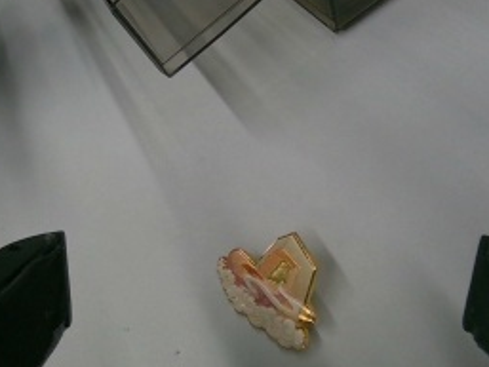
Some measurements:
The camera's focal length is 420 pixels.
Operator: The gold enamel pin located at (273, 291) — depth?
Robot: I'd estimate 12.2 centimetres.
